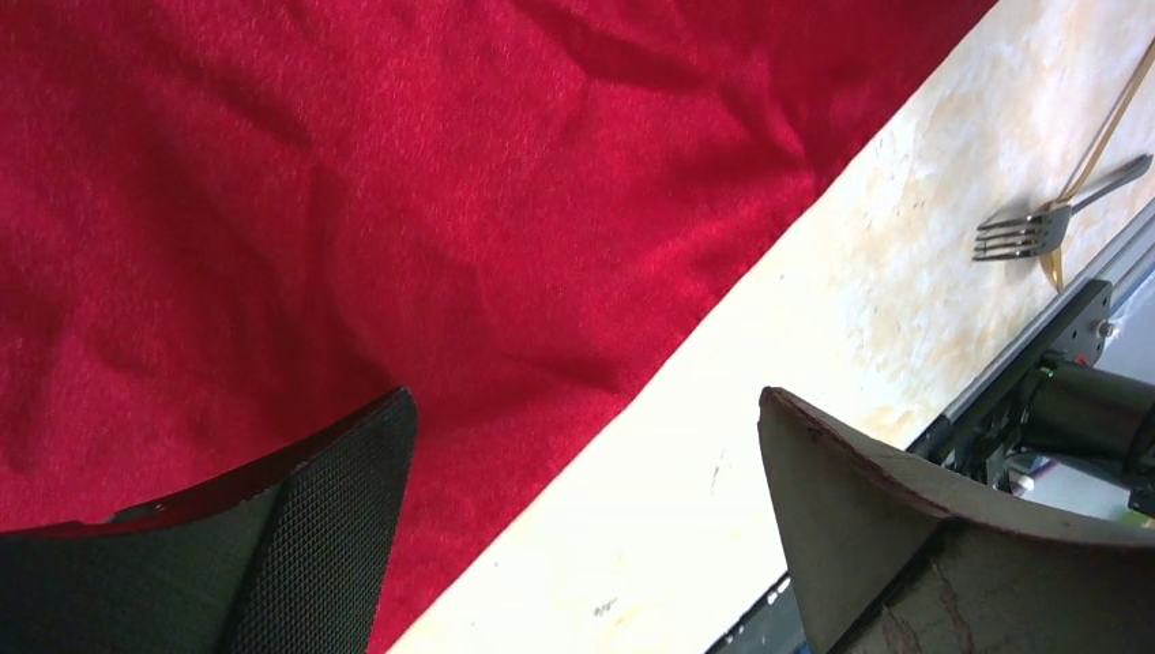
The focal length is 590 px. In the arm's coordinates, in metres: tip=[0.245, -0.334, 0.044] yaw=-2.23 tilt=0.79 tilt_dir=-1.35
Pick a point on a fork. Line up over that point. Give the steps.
Fork: pixel (1024, 237)
Going straight down, the gripper lands at: (533, 369)
Offset right in the image ≈ 0.277 m
Offset up in the image ≈ 0.021 m
Image right, in the arm's axes = (cos(yaw), sin(yaw)) = (cos(-2.23), sin(-2.23)) = (-0.612, -0.790)
Image up, in the arm's axes = (-sin(yaw), cos(yaw)) = (0.790, -0.612)
Move = offset right × image right + offset up × image up = 0.277 × (-0.612, -0.790) + 0.021 × (0.790, -0.612) = (-0.153, -0.232) m
Goal = tip + move = (0.245, -0.334) + (-0.153, -0.232) = (0.092, -0.566) m
Distance to move = √((-0.153)² + (-0.232)²) = 0.278 m
Lined up already (within 0.02 m)? 0.278 ≥ 0.02, so no
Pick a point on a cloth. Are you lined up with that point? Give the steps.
Cloth: pixel (354, 198)
Going straight down, the gripper lands at: (533, 369)
Offset right in the image ≈ -0.046 m
Offset up in the image ≈ 0.051 m
Image right, in the arm's axes = (cos(yaw), sin(yaw)) = (cos(-2.23), sin(-2.23)) = (-0.612, -0.790)
Image up, in the arm's axes = (-sin(yaw), cos(yaw)) = (0.790, -0.612)
Move = offset right × image right + offset up × image up = -0.046 × (-0.612, -0.790) + 0.051 × (0.790, -0.612) = (0.068, 0.005) m
Goal = tip + move = (0.245, -0.334) + (0.068, 0.005) = (0.313, -0.329) m
Distance to move = √(0.068² + 0.005²) = 0.068 m
Lined up (within 0.02 m)? 0.068 ≥ 0.02, so no
